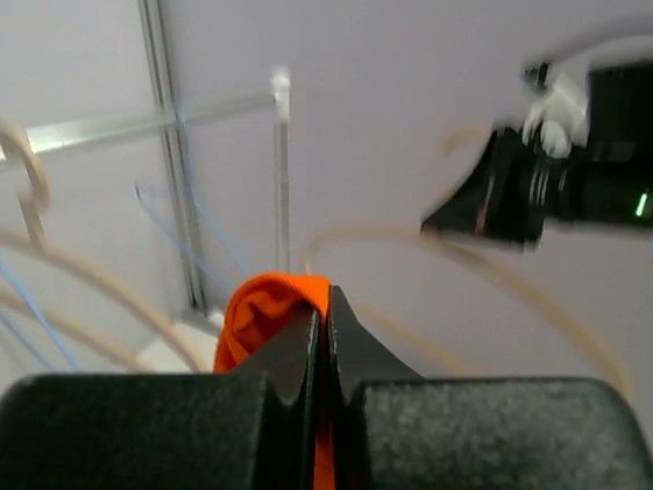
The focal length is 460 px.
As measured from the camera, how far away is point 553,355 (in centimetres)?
71.9

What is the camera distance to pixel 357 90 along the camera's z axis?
2.199 ft

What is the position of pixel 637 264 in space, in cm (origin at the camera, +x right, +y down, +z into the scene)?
(41.3, 2.6, 59.7)

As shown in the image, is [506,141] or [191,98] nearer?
[506,141]

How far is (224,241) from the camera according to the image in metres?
0.940

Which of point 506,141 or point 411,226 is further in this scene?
point 411,226

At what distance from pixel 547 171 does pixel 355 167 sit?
41.2 cm

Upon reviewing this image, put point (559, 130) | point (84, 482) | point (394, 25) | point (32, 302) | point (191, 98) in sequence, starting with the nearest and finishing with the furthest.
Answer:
point (84, 482) < point (559, 130) < point (394, 25) < point (32, 302) < point (191, 98)

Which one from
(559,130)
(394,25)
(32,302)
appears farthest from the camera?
(32,302)

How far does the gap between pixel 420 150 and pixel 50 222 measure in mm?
564

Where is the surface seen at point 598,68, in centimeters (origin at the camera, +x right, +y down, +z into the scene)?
(17.7, -11.5, 29.2)

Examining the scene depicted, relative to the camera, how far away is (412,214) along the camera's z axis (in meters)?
0.722

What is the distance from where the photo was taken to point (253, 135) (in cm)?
79.1

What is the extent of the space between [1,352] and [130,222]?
28.3 centimetres

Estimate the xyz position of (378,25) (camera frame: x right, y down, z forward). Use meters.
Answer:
(0.072, -0.301, 0.618)

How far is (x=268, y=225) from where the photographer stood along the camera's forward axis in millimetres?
869

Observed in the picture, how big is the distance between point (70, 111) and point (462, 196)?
1.942 feet

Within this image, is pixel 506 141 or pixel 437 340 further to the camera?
pixel 437 340

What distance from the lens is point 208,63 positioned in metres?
0.763

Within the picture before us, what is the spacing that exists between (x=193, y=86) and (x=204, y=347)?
0.494 meters

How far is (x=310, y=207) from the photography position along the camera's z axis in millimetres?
805

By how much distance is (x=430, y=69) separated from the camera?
0.613 metres

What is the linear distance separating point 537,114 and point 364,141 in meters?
0.354
